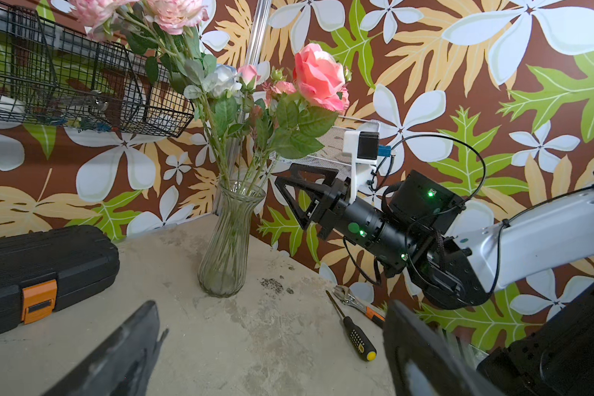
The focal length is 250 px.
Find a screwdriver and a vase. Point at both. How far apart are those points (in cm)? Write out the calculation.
Screwdriver: pixel (360, 341), depth ≈ 48.6 cm
Vase: pixel (222, 272), depth ≈ 51.5 cm
Offset across the image ≈ 29.4 cm
Depth offset = 51.5 − 48.6 = 2.9 cm
Total distance = √(offset across the image² + depth offset²) = √(29.4² + 2.9²) = 29.5 cm
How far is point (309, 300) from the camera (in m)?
0.598
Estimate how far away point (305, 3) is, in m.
0.763
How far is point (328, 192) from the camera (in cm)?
33.4
